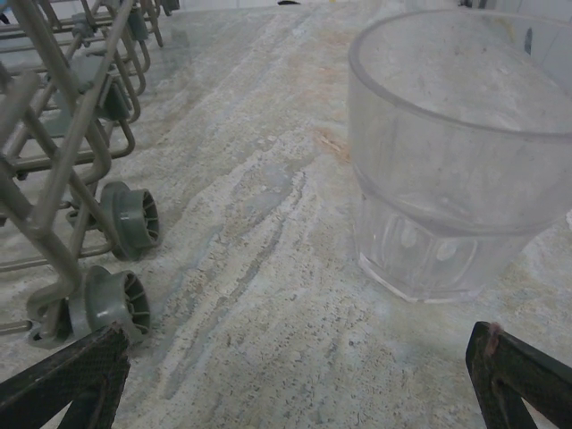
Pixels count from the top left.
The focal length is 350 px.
The distance from the camera to point <168, 358> comes out to 13.3 centimetres.
The camera is separated from point <517, 385> by 7.4 centimetres.
The distance between the lens and point <529, 145> is 7.5 centimetres.
From where the picture was taken, point <157, 235> is about 17.2 centimetres away.
The z-distance from the camera to point <517, 312> is 14.2 centimetres.
The depth at point <1, 280> is 16.0 centimetres.
The depth at point <544, 141> is 7.3 centimetres.
